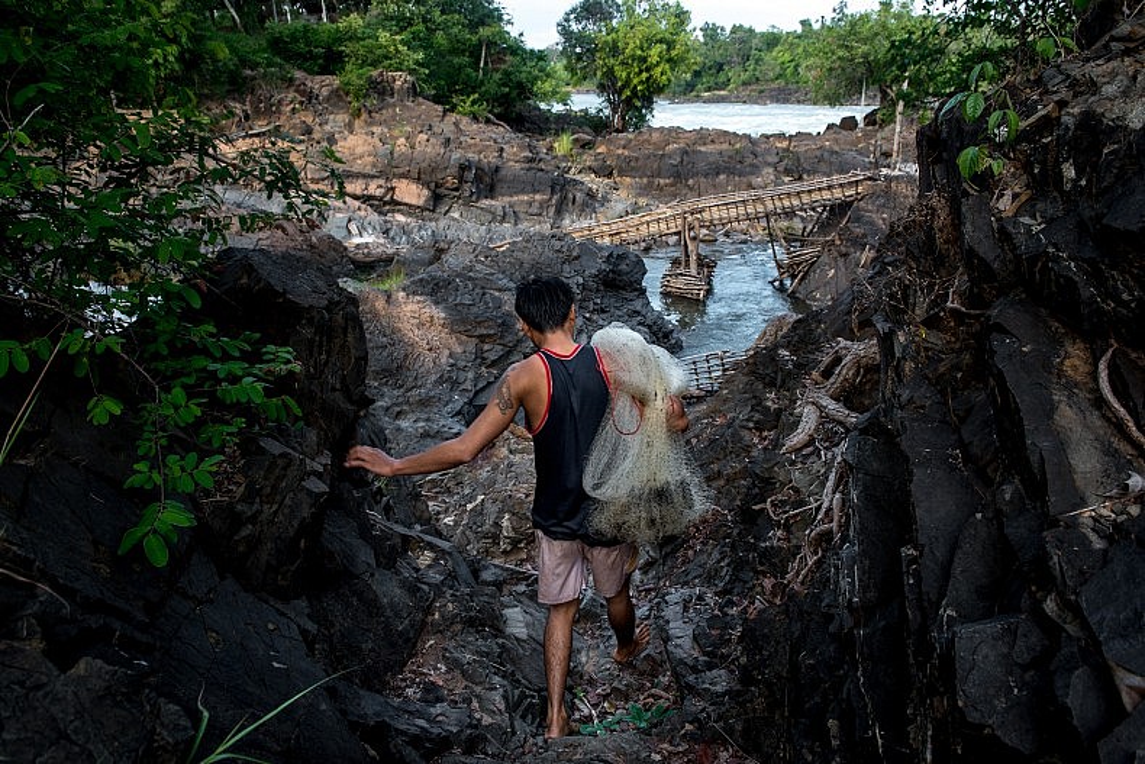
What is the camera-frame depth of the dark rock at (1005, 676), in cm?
204.7
